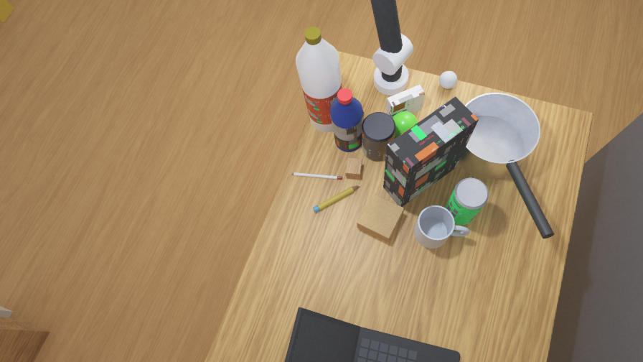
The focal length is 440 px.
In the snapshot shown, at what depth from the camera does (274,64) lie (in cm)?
199.5

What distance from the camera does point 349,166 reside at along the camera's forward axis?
39.47 inches

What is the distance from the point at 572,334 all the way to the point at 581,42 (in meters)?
1.404

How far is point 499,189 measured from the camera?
0.984 metres

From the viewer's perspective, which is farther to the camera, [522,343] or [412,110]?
[412,110]

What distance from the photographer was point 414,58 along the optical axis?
193.1 centimetres

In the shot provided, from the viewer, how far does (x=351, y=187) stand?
100.7cm

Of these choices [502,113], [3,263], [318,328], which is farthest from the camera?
[3,263]

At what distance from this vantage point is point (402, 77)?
3.525 ft

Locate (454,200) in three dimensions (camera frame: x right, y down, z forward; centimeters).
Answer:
(26.7, 4.0, 87.8)

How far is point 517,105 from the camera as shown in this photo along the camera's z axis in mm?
972

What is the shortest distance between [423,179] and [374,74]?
0.330m

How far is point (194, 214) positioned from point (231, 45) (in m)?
0.828

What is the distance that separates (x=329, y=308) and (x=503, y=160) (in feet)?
1.695

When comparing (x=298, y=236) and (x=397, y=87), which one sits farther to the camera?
(x=397, y=87)

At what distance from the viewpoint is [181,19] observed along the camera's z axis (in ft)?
7.050

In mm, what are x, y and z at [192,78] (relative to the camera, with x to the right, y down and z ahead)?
(-592, -470, 2012)
